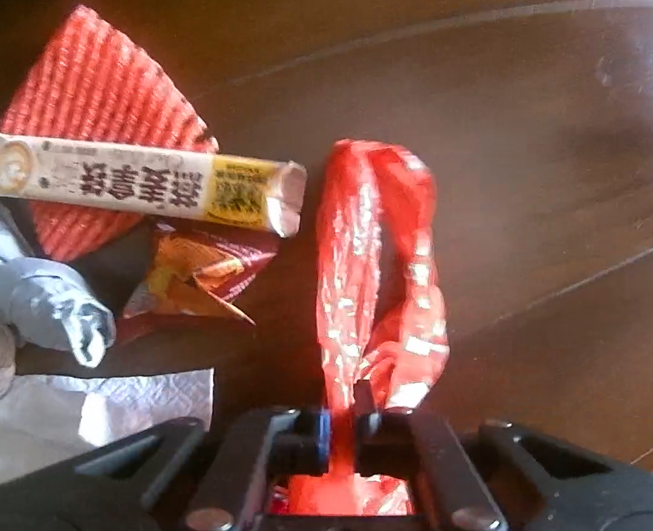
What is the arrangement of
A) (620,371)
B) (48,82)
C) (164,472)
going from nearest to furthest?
(164,472) < (48,82) < (620,371)

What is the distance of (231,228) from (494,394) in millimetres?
159

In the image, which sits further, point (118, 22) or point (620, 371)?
point (620, 371)

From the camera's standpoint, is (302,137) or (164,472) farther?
(302,137)

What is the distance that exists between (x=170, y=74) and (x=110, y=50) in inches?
1.23

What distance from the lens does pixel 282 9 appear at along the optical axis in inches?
7.04

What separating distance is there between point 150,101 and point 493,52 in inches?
6.28

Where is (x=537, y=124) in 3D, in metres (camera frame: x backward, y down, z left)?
(-0.199, -0.071, -0.104)

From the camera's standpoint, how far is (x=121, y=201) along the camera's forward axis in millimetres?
173

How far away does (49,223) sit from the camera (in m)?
0.174

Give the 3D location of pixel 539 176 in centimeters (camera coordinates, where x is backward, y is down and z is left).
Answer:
(-20.4, -4.5, -10.5)

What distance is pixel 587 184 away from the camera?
0.679 feet

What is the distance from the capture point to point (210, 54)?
179mm

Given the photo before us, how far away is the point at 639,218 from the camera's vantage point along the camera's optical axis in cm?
21.4

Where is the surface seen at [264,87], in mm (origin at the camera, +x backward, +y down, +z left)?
(-185, -77, 27)

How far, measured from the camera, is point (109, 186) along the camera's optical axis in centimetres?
17.1

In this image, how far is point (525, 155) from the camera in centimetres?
20.1

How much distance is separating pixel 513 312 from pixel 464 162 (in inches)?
3.17

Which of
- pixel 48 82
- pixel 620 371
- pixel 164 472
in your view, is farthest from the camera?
pixel 620 371

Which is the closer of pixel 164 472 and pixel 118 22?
pixel 164 472

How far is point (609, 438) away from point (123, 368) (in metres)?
0.297

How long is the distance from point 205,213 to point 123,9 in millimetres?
109

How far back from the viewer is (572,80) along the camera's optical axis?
0.196 m
